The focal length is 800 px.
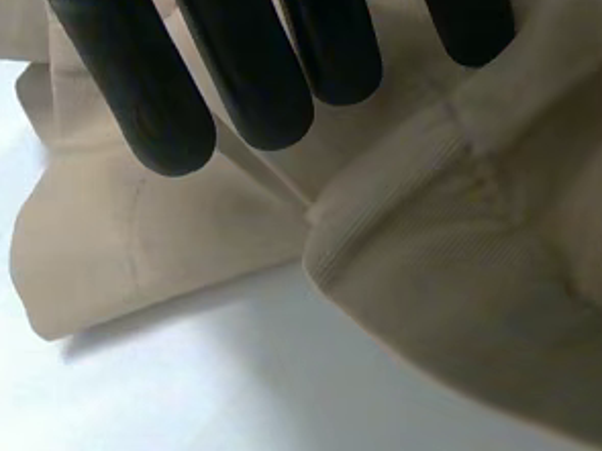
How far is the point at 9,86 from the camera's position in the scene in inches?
16.26

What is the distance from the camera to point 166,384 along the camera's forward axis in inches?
7.08

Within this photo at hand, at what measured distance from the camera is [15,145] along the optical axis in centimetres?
34.0

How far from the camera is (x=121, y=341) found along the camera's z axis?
0.657 ft

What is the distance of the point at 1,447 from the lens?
19.8 centimetres

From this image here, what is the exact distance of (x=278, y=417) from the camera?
15.5 cm

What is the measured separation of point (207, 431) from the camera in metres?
0.163

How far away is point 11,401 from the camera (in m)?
0.209
